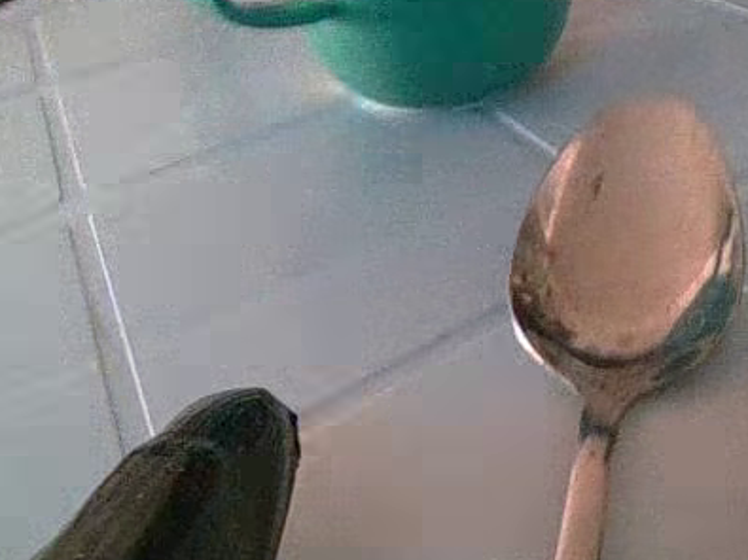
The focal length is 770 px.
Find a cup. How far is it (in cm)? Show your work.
Location: (417, 21)
Edge pixels: (241, 23), (563, 23)
Size in the image = 563 - 241 = 322 px
True size: about 8.0 cm
Distance = focal length * true size / size in the image = 770 * 8.0 / 322 = 19.1 cm
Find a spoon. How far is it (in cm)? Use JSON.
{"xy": [627, 262], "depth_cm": 13.3}
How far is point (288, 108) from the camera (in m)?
0.22
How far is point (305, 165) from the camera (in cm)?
19.7
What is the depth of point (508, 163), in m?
0.19
